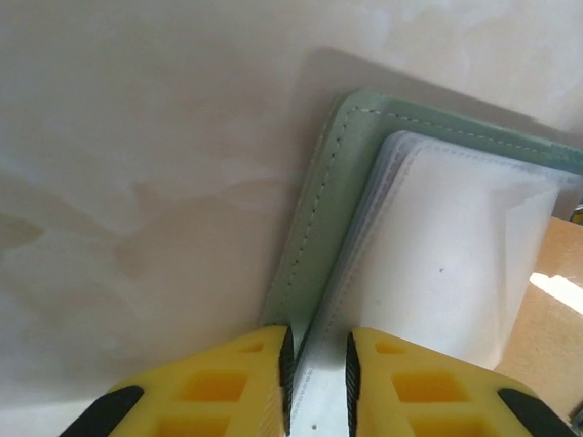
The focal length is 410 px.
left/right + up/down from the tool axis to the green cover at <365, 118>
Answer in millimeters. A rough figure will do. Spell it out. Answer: Nine millimetres right, fifty-one millimetres up.
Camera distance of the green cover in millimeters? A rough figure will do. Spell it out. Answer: Seventy-nine millimetres.
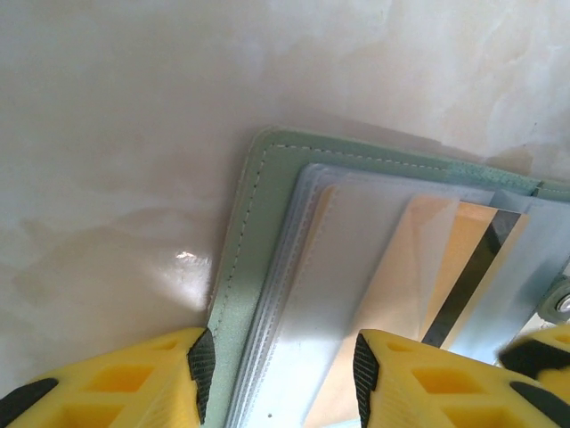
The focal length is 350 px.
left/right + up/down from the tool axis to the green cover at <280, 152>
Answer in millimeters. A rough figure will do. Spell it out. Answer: One millimetre left, fifty-one millimetres up.
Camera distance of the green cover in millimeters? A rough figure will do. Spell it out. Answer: Seventy-seven millimetres.
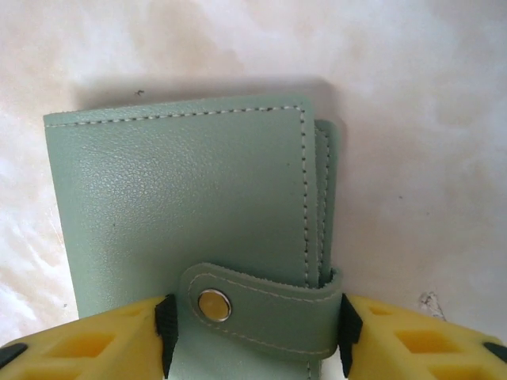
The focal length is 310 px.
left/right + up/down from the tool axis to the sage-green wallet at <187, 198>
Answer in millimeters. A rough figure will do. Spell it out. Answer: Seventeen millimetres left, thirty-seven millimetres up.
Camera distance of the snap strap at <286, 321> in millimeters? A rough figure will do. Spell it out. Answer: Eighty millimetres.
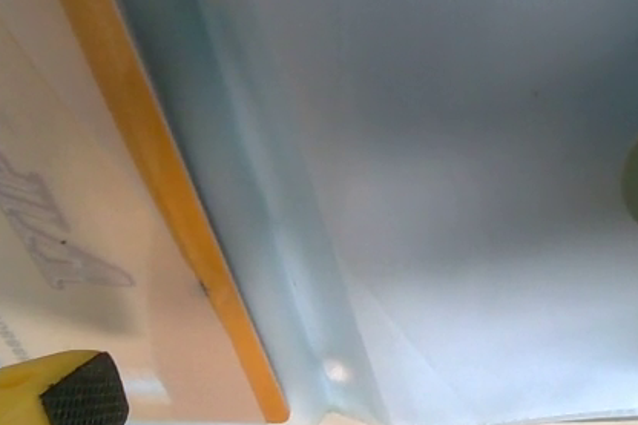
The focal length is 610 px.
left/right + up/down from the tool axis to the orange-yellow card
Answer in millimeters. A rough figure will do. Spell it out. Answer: Fifty-seven millimetres left, sixteen millimetres up.
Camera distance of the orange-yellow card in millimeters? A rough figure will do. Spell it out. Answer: One hundred one millimetres.
